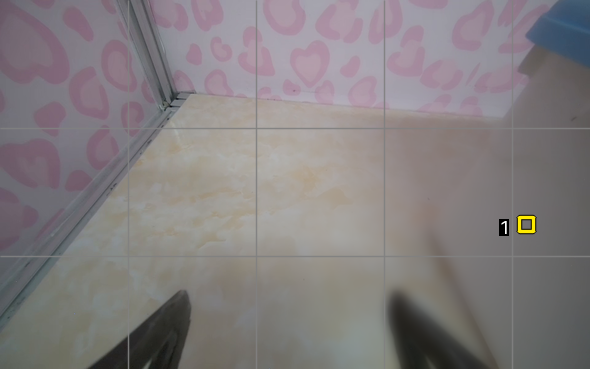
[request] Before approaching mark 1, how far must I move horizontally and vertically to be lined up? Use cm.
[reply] 15.8 cm to the right, 0.6 cm up
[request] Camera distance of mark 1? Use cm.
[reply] Around 13.5 cm
